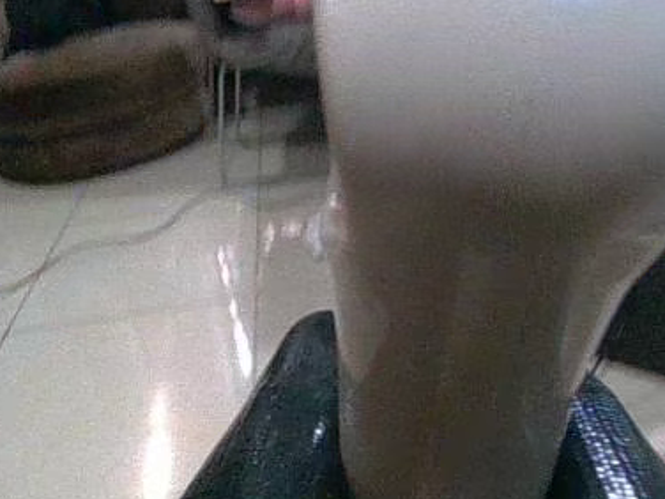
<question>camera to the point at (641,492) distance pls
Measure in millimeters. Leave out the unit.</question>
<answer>59</answer>
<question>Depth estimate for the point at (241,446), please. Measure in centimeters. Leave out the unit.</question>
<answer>6.5</answer>
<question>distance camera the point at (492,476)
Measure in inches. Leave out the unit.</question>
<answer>2.3</answer>
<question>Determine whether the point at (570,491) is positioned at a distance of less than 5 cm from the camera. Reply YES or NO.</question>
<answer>NO</answer>
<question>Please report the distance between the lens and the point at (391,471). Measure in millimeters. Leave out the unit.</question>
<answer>61</answer>
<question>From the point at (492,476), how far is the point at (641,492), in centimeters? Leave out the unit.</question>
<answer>1.3</answer>
